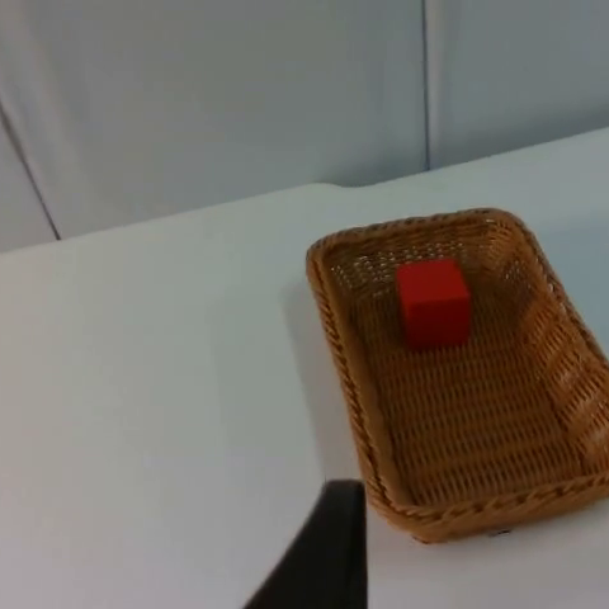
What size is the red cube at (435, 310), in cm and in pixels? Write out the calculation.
Physical span ~ 6.7 cm
Opposite edges: (430, 262), (439, 345)
Span in pixels = sqrt((439 - 430)**2 + (345 - 262)**2) = 83 px
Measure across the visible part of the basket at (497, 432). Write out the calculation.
Physical span ~ 18.5 cm
Opposite edges: (347, 401), (591, 335)
Span in pixels = sqrt((591 - 347)**2 + (401 - 335)**2) = 253 px
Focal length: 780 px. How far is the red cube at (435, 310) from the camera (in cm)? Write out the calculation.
Distance = focal length * physical span / span in pixels = 780 * 6.7 / 83 = 63.0 cm
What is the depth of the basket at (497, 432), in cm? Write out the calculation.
Distance = focal length * physical span / span in pixels = 780 * 18.5 / 253 = 57.0 cm
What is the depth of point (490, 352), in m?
0.62
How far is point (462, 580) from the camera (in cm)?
49.9
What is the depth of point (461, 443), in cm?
55.7
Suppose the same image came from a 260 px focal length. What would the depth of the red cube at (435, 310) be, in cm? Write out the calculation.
Distance = focal length * physical span / span in pixels = 260 * 6.7 / 83 = 21.0 cm
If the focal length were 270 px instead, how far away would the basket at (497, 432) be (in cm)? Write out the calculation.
Distance = focal length * physical span / span in pixels = 270 * 18.5 / 253 = 19.7 cm
